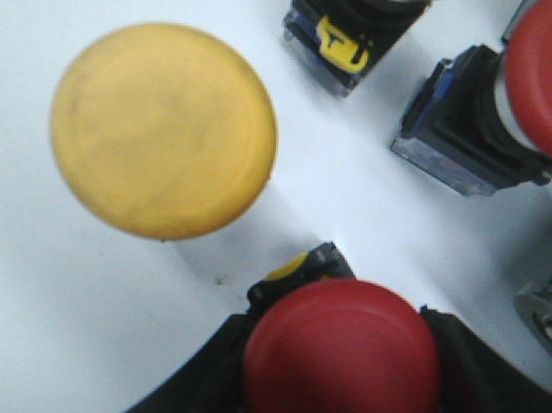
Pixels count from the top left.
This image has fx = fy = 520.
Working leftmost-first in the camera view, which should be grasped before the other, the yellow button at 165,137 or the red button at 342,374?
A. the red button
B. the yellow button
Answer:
B
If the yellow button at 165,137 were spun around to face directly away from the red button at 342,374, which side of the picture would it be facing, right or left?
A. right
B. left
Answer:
B
